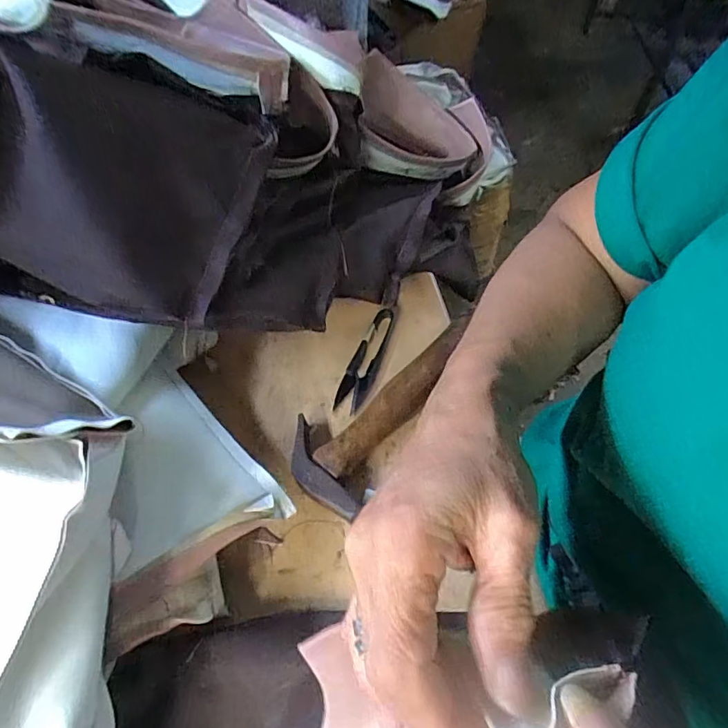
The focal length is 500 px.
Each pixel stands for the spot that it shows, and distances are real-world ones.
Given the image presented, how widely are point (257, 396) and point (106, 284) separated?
14.5 cm

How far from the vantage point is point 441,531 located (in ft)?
0.50

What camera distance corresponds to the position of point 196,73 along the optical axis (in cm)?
36.7

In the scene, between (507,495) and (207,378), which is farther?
(207,378)

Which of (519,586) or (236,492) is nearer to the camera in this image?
(519,586)

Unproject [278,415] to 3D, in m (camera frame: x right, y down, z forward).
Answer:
(-0.067, 0.040, 0.387)

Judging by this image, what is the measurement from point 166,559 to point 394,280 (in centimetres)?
25.1

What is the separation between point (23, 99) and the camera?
0.26 metres

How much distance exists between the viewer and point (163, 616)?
27.1 cm

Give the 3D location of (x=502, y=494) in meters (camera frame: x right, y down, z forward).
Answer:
(0.044, 0.042, 0.160)

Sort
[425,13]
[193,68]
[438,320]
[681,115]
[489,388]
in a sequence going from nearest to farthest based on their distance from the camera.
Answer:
[489,388]
[681,115]
[193,68]
[438,320]
[425,13]

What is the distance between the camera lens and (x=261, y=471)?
326 mm

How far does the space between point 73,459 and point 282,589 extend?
0.15 metres

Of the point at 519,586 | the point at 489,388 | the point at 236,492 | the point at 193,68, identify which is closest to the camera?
the point at 519,586

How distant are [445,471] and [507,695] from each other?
0.209ft

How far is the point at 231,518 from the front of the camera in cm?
29.9

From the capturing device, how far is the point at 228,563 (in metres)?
0.32

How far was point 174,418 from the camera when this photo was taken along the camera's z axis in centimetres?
33.5

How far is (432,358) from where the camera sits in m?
0.38

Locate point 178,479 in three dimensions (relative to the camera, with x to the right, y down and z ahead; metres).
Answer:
(-0.115, 0.071, 0.310)

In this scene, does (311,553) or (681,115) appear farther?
(311,553)

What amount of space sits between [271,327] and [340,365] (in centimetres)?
8.0

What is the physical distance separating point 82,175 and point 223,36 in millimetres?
228
